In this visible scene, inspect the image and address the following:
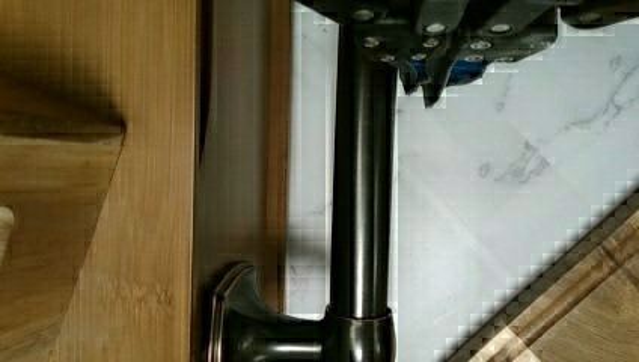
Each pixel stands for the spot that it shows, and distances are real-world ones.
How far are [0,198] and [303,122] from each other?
0.542ft

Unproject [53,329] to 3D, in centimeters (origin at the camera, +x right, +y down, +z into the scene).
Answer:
(-6.9, 3.9, 11.7)

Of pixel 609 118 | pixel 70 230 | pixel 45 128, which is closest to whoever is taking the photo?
pixel 45 128

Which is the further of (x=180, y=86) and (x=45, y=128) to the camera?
(x=180, y=86)

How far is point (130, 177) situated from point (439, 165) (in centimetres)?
15.8

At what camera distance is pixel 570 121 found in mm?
225

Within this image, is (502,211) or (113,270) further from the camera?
(502,211)

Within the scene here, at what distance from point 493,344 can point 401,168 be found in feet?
0.31

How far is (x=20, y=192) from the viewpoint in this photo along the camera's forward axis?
0.09m

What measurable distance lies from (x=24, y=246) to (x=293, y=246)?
156mm

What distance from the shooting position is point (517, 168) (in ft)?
0.75

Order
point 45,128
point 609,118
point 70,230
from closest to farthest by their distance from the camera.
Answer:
point 45,128 → point 70,230 → point 609,118

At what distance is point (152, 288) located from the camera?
0.385ft

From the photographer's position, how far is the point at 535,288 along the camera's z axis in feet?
0.73

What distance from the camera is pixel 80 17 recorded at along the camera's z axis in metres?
0.12

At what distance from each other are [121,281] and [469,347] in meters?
0.18

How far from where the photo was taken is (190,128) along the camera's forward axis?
0.376 feet

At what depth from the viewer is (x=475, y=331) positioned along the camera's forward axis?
234 mm

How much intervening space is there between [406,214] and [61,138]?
174 mm

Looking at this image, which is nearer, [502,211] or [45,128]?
[45,128]

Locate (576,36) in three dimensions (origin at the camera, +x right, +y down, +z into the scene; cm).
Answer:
(11.9, -6.6, 22.3)

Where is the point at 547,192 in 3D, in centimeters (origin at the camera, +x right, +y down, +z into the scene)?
(10.8, 0.8, 22.7)

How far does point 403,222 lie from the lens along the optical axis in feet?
0.78
